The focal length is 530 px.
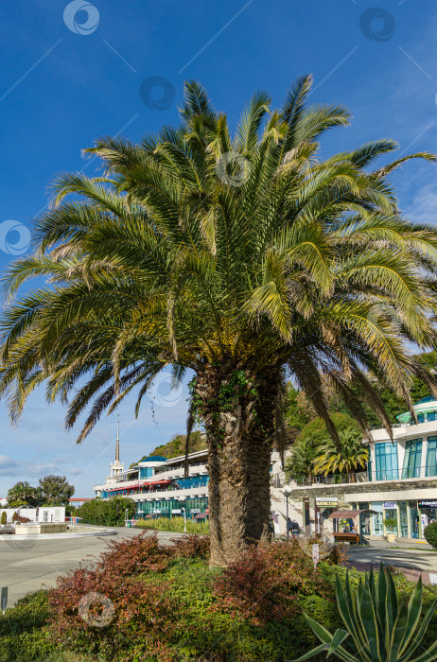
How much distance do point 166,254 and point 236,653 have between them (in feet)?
20.8

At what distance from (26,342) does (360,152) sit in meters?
7.43

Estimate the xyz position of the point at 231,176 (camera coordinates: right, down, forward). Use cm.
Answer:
(24, -294, 1003)

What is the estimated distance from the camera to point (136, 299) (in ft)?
31.4

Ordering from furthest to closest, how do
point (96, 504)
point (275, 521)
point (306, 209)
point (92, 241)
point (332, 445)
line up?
1. point (96, 504)
2. point (332, 445)
3. point (275, 521)
4. point (306, 209)
5. point (92, 241)

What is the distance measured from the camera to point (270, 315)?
828 centimetres

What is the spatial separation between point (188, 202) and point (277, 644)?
6584 mm

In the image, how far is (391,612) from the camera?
18.9 feet

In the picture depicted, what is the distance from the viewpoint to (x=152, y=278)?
9.95m

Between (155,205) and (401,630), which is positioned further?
(155,205)

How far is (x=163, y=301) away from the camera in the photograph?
9.32 metres

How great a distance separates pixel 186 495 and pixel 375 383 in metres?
45.6

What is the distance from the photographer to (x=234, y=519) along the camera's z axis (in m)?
9.99

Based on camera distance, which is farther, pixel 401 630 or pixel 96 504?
pixel 96 504

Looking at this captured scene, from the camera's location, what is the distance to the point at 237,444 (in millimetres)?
10180

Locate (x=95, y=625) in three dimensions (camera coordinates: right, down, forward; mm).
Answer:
(-1784, 4258, 7621)

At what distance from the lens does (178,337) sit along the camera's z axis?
1002 centimetres

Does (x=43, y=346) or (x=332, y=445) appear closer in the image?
(x=43, y=346)

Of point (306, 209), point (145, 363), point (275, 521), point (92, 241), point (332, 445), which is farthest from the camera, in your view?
point (332, 445)

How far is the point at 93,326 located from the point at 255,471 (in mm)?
4451

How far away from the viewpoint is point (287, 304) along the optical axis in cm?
841

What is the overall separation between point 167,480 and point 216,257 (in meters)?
61.6

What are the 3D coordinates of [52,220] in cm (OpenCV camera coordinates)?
(-290, -193, 922)
